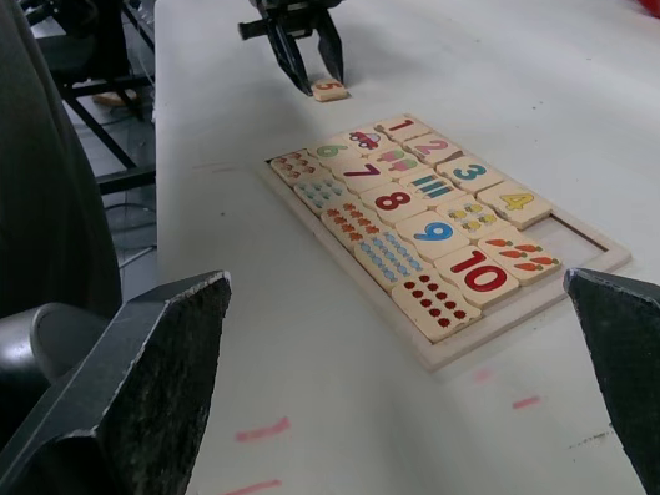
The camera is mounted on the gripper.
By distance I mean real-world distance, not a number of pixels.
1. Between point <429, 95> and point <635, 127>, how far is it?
15.8 cm
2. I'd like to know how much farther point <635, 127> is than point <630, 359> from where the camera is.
26.2 cm
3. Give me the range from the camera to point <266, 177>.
32.0 cm
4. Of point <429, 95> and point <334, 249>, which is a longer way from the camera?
point <429, 95>
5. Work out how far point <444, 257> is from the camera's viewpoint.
24.2 cm
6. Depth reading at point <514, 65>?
44.3 cm
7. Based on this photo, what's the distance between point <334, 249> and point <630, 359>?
18.7 cm
